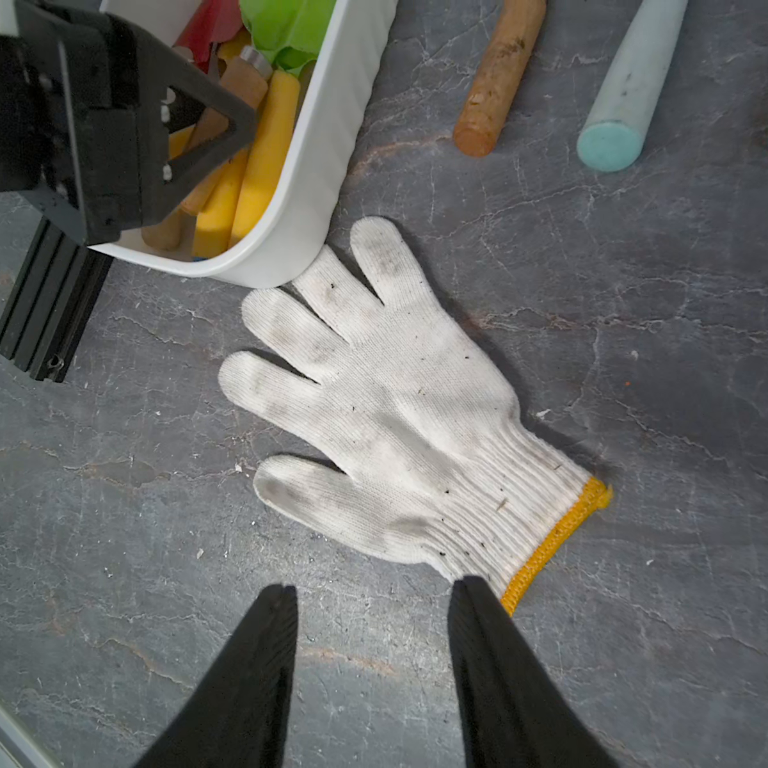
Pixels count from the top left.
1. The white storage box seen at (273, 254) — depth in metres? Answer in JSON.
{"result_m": 0.220}
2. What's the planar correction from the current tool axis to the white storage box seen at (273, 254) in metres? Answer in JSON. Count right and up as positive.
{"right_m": -0.052, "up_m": 0.040}
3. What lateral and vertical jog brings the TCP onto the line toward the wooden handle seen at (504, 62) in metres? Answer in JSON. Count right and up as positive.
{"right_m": 0.062, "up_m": 0.120}
